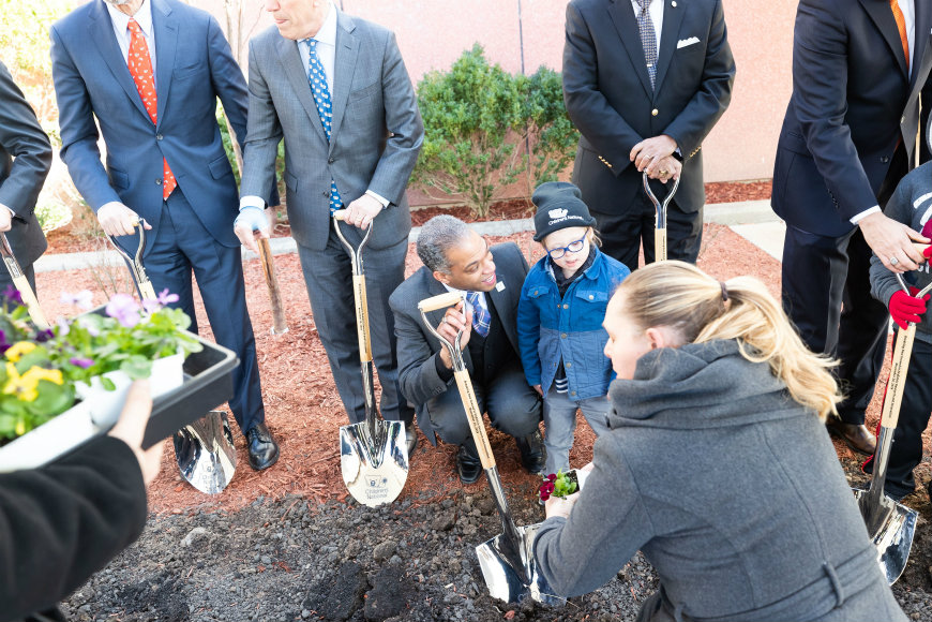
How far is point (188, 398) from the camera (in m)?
1.541
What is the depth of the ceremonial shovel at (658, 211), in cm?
299.6
